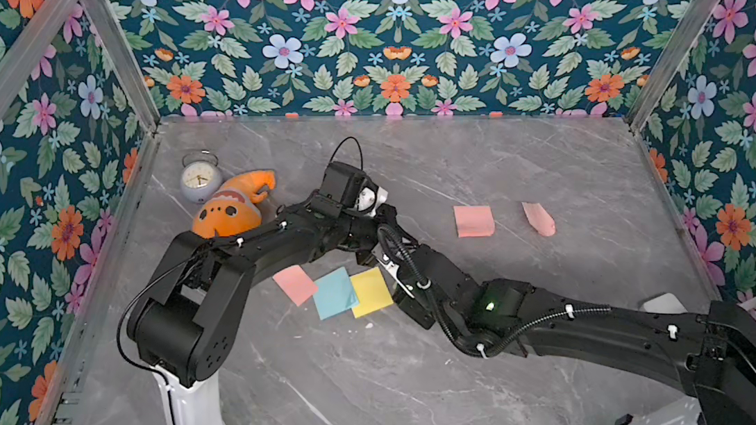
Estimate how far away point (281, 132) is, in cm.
120.9
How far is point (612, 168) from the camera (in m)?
1.142
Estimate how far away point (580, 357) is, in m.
0.531
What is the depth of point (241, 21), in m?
1.058
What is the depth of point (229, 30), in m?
1.075
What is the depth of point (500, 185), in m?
1.110
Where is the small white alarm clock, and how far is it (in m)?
(202, 178), 1.065 m
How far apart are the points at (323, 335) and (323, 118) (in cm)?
54.8
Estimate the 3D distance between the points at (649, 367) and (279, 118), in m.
0.959
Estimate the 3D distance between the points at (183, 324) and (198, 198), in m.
0.580
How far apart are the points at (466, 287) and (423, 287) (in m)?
0.062
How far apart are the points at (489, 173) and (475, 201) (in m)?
0.085
